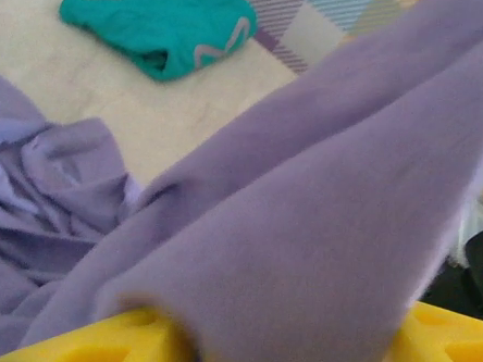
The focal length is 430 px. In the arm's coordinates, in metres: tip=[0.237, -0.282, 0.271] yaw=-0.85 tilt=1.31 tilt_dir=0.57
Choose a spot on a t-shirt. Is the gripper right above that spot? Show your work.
T-shirt: pixel (309, 223)
Going straight down, the gripper lands at: (285, 320)
Gap right in the image ~ -0.011 m (measured parallel to the ground, though from here the point appears right of the landing spot)
Gap up in the image ~ 0.002 m
Image right, in the arm's axes = (cos(yaw), sin(yaw)) = (cos(-0.85), sin(-0.85)) = (0.660, -0.751)
Image up, in the arm's axes = (-sin(yaw), cos(yaw)) = (0.751, 0.660)
Move = gap right * image right + gap up * image up = -0.011 * (0.660, -0.751) + 0.002 * (0.751, 0.660) = (-0.006, 0.010) m
Goal = tip + move = (0.237, -0.282) + (-0.006, 0.010) = (0.231, -0.272) m
Length of the move = sqrt((-0.006)**2 + 0.010**2) = 0.012 m
Lined up (within 0.02 m)? 0.012 < 0.02, so yes
